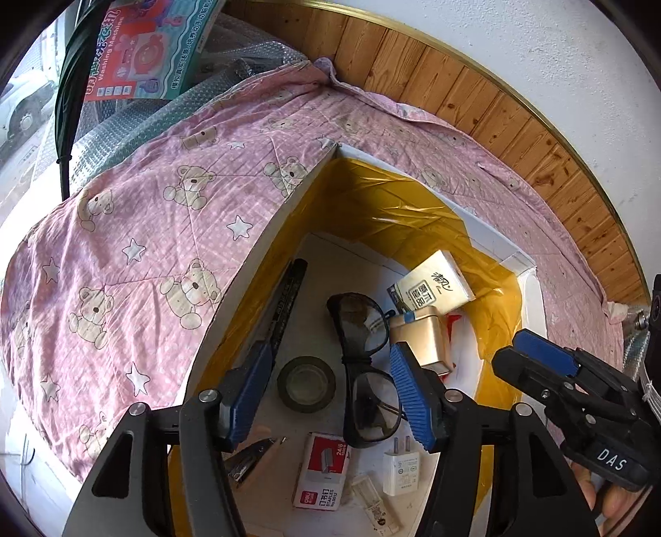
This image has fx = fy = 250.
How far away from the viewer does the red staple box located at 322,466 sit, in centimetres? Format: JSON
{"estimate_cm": 16.3}
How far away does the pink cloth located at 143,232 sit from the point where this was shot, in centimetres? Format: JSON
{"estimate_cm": 21.9}
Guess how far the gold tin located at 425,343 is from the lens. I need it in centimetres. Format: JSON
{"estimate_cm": 20.7}
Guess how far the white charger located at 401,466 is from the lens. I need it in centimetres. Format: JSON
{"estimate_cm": 17.0}
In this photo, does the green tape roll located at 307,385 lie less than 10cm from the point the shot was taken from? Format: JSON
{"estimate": false}
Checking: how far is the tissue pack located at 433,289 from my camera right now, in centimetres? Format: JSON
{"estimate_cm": 21.9}
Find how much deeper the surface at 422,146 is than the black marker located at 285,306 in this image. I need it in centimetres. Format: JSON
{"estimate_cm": 20.5}
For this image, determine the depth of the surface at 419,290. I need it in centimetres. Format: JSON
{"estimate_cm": 22.8}
